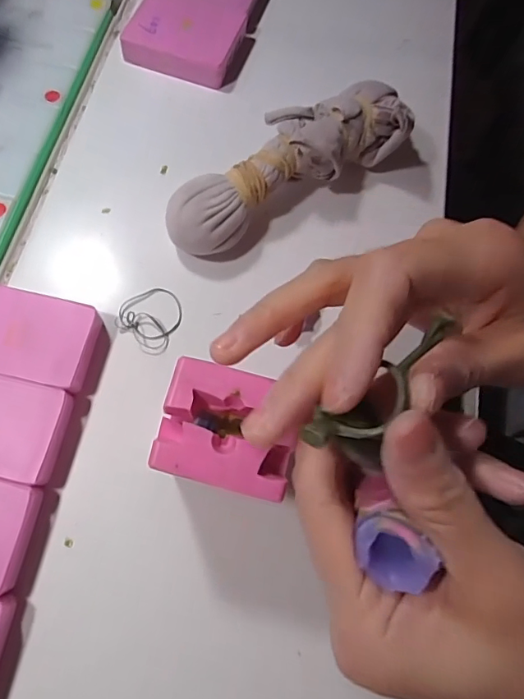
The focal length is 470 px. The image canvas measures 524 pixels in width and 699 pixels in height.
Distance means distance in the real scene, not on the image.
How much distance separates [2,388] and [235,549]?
0.460ft

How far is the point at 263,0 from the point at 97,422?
34.8 centimetres

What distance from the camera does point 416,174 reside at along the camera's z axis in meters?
0.32

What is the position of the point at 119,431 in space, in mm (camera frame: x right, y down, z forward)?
(-80, 40, 250)

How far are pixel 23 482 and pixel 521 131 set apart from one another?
0.89m

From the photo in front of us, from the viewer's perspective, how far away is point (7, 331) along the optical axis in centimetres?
23.4

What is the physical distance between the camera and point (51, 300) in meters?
0.24

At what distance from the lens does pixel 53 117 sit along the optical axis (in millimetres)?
290

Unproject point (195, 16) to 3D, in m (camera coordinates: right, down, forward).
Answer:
(-0.052, -0.246, 0.310)

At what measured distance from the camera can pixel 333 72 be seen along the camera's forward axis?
341mm

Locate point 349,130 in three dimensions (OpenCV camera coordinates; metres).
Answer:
(0.048, -0.135, 0.275)

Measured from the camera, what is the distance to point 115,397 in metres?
0.25

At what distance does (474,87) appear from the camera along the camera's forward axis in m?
0.73

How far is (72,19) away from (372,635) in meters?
0.40

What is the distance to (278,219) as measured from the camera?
0.30m

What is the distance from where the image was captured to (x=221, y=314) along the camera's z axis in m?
0.27
